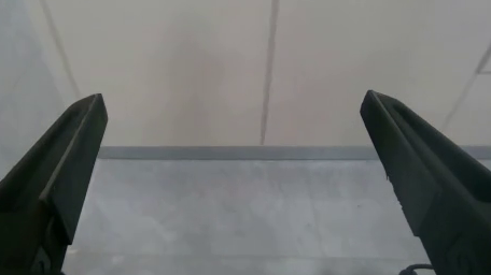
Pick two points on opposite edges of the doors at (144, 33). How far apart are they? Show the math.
Real size ≈ 39.7 cm
Opposite edges: (59, 33), (268, 33)
Size in the image = 268 - 59 = 209 px
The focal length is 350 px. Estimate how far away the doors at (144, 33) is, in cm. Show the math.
Distance = focal length * real size / size in the image = 350 * 39.7 / 209 = 66.5 cm
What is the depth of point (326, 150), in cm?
95.3
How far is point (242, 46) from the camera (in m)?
0.675
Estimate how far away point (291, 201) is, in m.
0.884
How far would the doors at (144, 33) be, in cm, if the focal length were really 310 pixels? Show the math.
Distance = focal length * real size / size in the image = 310 * 39.7 / 209 = 58.9 cm
